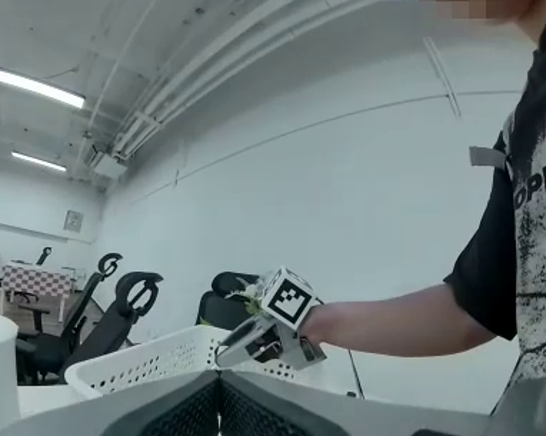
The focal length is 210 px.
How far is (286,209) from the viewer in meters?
1.408

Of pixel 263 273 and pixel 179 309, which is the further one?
pixel 179 309

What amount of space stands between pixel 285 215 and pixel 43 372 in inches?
68.09

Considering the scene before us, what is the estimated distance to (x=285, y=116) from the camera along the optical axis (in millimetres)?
1681

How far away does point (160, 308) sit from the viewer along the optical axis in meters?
1.892

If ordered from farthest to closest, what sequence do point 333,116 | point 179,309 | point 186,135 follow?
point 186,135 → point 179,309 → point 333,116

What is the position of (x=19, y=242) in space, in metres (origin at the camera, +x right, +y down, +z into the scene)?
(-5.953, 0.217, 2.975)

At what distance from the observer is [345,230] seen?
115.5 cm

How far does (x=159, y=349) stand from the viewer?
252 millimetres

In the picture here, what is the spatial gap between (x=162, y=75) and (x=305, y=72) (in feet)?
5.370

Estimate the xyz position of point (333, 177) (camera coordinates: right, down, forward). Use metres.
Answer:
(0.350, -0.233, 1.295)

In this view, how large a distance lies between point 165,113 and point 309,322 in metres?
2.584

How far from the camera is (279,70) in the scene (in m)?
1.915

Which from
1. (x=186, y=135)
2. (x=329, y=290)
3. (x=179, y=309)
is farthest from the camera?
(x=186, y=135)

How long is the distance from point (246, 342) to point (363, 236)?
937 millimetres

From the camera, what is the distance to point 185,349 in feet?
1.093

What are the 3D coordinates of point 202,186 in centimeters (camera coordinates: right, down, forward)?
(-67.4, -32.4, 205.8)

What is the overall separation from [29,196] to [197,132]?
493.4 centimetres

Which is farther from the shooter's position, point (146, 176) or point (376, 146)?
point (146, 176)

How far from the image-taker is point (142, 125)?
254.1 cm

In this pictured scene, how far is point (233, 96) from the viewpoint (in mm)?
2232

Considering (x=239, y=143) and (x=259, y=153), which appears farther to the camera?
(x=239, y=143)

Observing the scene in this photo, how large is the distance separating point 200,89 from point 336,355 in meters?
2.334
